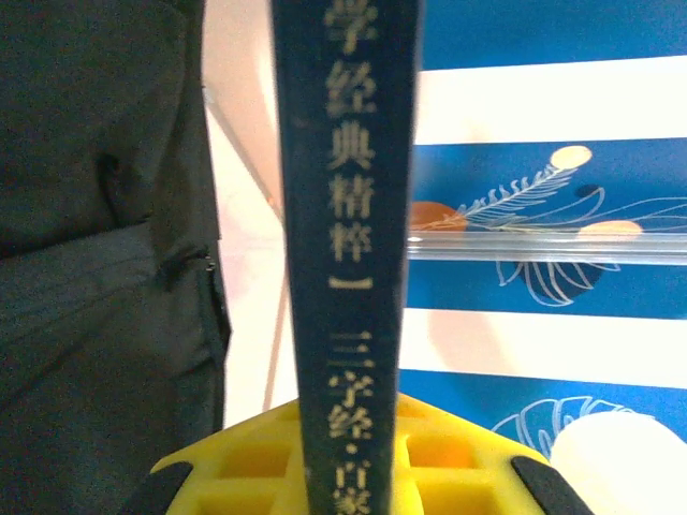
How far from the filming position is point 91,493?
24.5 cm

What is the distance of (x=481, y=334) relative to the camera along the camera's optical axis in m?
0.746

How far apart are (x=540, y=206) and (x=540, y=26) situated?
34.5cm

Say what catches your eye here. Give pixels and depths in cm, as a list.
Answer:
- dark blue book (346,215): 4.1 cm

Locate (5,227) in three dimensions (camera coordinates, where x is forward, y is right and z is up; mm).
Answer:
(180, -146, 12)

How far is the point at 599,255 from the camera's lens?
0.755 m

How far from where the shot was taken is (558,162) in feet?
1.895

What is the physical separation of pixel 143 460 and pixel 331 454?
0.972ft

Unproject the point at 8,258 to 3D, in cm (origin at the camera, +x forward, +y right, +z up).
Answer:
(18.6, -15.0, -0.1)

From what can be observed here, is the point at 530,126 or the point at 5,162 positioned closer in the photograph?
the point at 5,162

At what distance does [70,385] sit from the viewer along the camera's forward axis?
242mm

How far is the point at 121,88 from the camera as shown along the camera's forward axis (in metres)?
0.227

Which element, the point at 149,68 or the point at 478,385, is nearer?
the point at 149,68

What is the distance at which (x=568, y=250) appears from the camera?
2.495 ft

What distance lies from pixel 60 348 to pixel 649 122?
61.9 centimetres

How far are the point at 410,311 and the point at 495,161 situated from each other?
0.316m

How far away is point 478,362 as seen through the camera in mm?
728

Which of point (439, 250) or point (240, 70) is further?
point (439, 250)
